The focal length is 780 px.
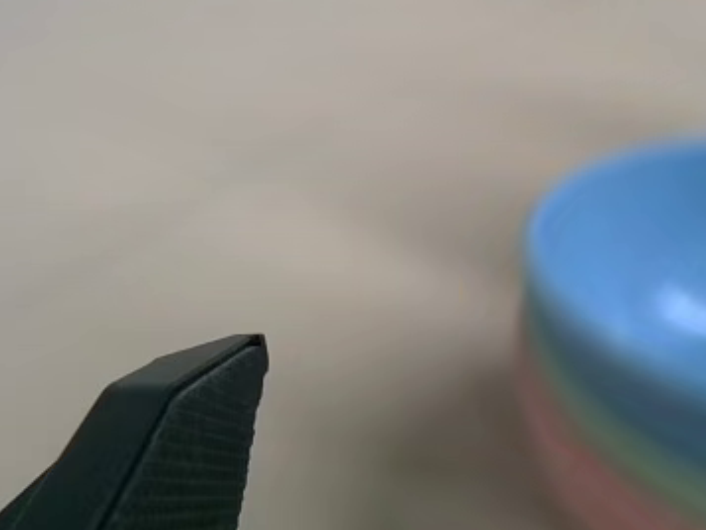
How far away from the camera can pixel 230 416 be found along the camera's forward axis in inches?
3.57

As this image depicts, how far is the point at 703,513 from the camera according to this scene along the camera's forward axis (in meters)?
0.147

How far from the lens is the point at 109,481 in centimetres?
6.7

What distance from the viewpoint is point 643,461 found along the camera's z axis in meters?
0.154

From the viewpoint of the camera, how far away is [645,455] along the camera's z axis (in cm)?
15.2

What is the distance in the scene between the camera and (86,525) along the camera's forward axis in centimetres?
6.3
